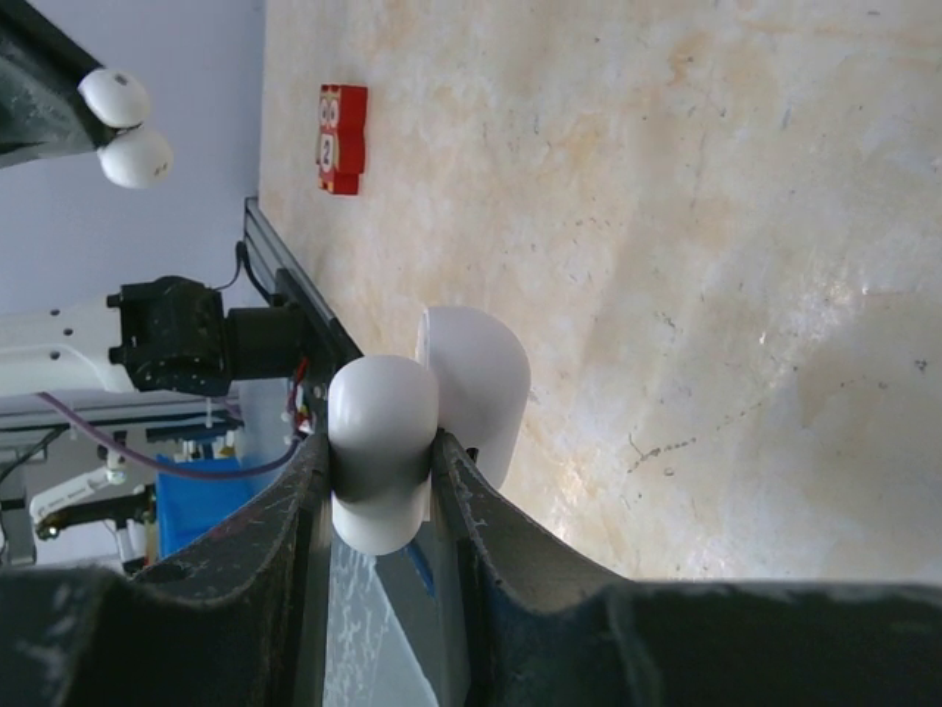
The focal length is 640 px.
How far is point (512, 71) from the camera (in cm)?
26.1
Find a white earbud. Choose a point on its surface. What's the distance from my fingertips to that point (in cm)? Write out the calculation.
Where the fingertips would meet: pixel (386, 445), depth ≈ 14.9 cm
White earbud: pixel (111, 89), depth ≈ 14.9 cm
Ahead = object depth − fingertip depth = 14.9 − 14.9 = 0.0 cm
Right of the fingertips ≈ -6.5 cm
Down from the fingertips ≈ -8.4 cm
Total distance = √(ahead² + right² + down²) = √(0.0² + (-6.5)² + (-8.4)²) = 10.6 cm
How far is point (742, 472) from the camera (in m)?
0.174
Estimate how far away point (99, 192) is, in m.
0.722
